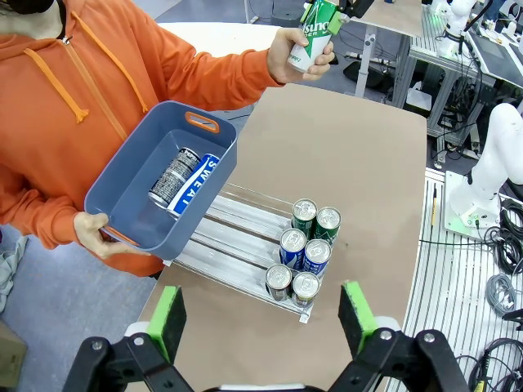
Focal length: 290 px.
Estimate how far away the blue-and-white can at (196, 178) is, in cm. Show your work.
Real span ≈ 13.4 cm
Endpoints: (171, 214), (213, 156)
Span in the image = √((213 − 171)² + (214 − 156)²) = 72 px
Depth = focal length × real span ÷ span in the image = 290 × 13.4 ÷ 72 = 54.0 cm
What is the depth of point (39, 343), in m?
1.353
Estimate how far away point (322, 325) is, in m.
0.609
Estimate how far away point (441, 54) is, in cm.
135.0
